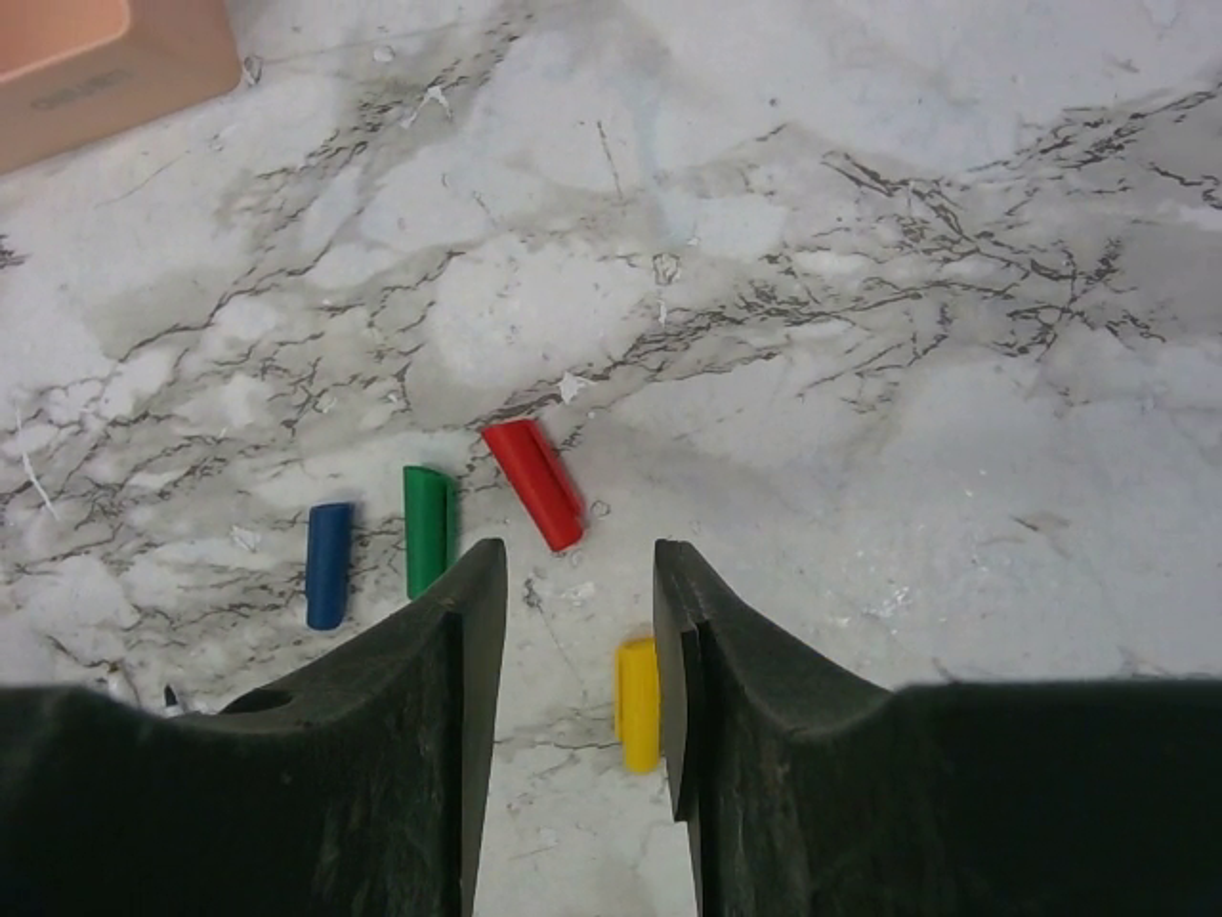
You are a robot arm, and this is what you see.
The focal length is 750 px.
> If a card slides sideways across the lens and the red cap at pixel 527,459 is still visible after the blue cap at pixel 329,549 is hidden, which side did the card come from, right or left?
Left.
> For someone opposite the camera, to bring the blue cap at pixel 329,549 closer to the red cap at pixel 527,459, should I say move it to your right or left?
Left.
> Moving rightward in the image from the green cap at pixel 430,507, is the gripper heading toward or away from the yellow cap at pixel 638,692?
Toward.
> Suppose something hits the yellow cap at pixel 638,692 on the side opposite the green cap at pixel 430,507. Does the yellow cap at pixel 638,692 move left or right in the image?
Left.
